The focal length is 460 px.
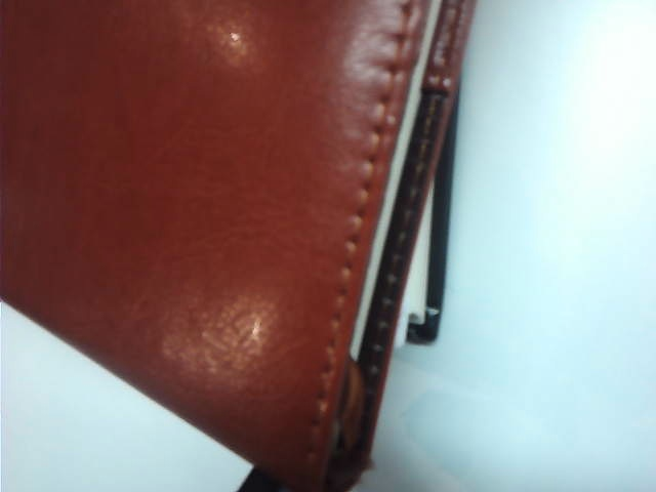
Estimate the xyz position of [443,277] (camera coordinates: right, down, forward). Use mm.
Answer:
(26, 8, 111)

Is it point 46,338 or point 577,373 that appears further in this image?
point 46,338

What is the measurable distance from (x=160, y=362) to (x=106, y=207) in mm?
34

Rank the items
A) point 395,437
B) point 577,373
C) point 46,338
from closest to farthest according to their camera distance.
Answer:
point 577,373 → point 395,437 → point 46,338

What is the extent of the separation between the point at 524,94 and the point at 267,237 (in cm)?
6.8

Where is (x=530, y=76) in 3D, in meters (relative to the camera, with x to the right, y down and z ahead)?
(0.043, -0.037, 0.103)

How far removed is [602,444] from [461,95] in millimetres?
81

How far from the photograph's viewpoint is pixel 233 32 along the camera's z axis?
0.08 meters

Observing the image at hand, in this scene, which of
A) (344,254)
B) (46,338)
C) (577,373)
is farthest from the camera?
(46,338)

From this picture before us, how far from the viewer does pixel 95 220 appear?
0.10m

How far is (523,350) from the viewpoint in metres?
0.10

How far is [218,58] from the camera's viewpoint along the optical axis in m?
0.08

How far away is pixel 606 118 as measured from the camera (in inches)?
3.74

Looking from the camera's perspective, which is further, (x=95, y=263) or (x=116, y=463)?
(x=116, y=463)

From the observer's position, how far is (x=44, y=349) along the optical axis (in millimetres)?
206

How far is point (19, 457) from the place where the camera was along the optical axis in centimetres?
21.3

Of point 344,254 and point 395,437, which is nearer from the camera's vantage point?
point 344,254

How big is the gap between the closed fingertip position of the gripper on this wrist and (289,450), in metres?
0.02

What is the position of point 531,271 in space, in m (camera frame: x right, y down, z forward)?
(0.043, 0.006, 0.101)

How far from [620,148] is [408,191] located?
48mm

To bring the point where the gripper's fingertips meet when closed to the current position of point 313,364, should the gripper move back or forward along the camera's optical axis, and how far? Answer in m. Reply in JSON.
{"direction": "back", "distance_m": 0.022}

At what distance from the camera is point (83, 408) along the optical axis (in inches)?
7.37

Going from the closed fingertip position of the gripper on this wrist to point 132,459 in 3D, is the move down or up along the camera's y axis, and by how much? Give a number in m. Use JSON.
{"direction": "down", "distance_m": 0.040}

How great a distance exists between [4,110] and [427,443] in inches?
5.28

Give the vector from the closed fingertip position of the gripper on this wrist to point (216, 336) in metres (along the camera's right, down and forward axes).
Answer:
(-0.012, -0.021, -0.013)

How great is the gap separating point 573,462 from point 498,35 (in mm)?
94

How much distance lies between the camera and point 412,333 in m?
0.11
